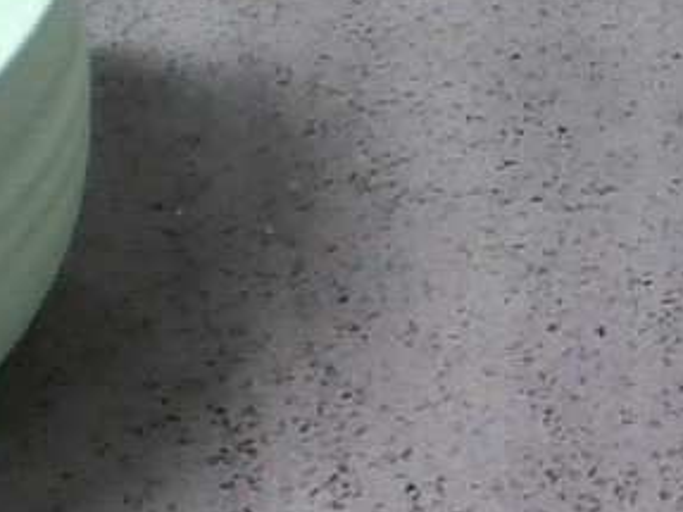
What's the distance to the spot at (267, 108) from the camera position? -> ~13.8 inches.
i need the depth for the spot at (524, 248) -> ~11.5 inches.
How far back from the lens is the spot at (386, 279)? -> ~11.4 inches.
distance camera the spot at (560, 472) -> ~9.4 inches.
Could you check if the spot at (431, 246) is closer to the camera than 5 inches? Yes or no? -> No.
